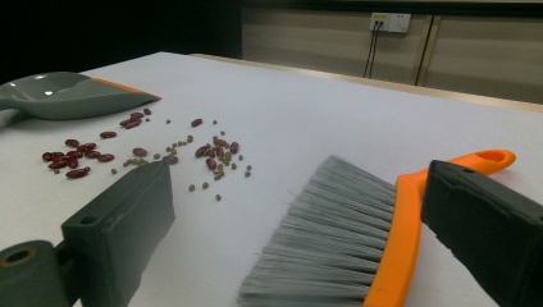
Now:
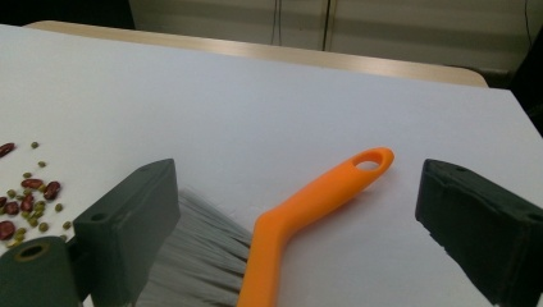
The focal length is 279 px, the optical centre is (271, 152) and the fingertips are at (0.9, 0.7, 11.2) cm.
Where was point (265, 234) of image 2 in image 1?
[406, 187]
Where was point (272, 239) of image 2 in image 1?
[410, 191]
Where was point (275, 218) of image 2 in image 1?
[413, 178]
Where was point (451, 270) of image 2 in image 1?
out of view
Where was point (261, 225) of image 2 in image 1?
[402, 181]
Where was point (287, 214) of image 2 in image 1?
[419, 179]
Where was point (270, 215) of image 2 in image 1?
[408, 176]
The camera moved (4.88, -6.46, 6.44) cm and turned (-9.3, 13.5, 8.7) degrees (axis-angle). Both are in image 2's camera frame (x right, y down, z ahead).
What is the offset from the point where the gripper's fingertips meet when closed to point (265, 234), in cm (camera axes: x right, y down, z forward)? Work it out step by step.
In image 1: (406, 187)
Lens distortion: small
Corrected for the turn = (406, 187) rotated by (9.3, -13.5, -8.7) degrees = (332, 126)
Disparity in y = 126 - 234 = -108 px
Pixels from centre = 126 - 152 = -26 px
Depth = (focal length · move down - pixels from centre · move ahead) / disparity = (279 · (-6.46) - (-26) · 6.44) / (-108) = (-1802.34 - (-167.44)) / (-108) = -1634.9 / (-108) = 15.1 cm
Right of the camera = (x - centre x) · depth / focal length = (265 - 271) · 15.1 / 279 = -0.3 cm
Down from the camera = (y - centre y) · depth / focal length = (234 - 152) · 15.1 / 279 = 4.4 cm
From the fingertips = (right, down, depth) - fingertips = (-0.3, 4.4, 15.1) - (0.9, 0.7, 11.2) = (-1.2, 3.7, 3.9) cm
Would closing now pinch that exact spot? no
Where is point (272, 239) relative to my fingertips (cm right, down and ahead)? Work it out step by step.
In image 1: (410, 191)
Lens distortion: small
Corrected for the turn = (410, 191) rotated by (9.3, -13.5, -8.7) degrees = (336, 129)
Disparity in y = 129 - 239 = -110 px
Pixels from centre = 129 - 152 = -23 px
Depth = (focal length · move down - pixels from centre · move ahead) / disparity = (279 · (-6.46) - (-23) · 6.44) / (-110) = (-1802.34 - (-148.12)) / (-110) = -1654.22 / (-110) = 15.0 cm
Right of the camera = (x - centre x) · depth / focal length = (272 - 271) · 15.0 / 279 = 0.1 cm
Down from the camera = (y - centre y) · depth / focal length = (239 - 152) · 15.0 / 279 = 4.7 cm
From the fingertips = (right, down, depth) - fingertips = (0.1, 4.7, 15.0) - (0.9, 0.7, 11.2) = (-0.8, 4.0, 3.8) cm
Would closing now pinch that exact spot? no
